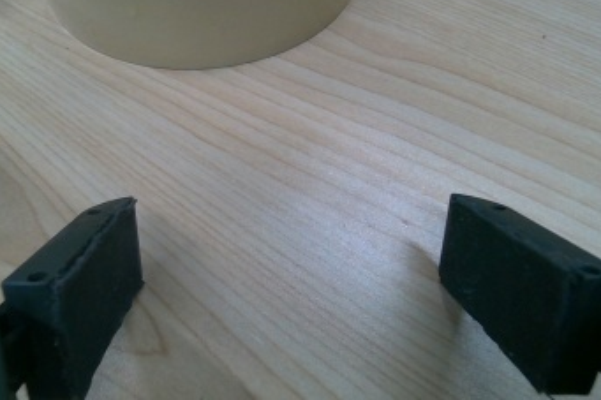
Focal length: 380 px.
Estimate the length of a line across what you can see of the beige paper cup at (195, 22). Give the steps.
Real span ≈ 9.8 cm
Endpoints: (62, 22), (328, 22)
Span in the image = 328 − 62 = 266 px
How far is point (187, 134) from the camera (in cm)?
12.2
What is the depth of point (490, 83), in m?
0.133
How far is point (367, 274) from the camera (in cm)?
10.1
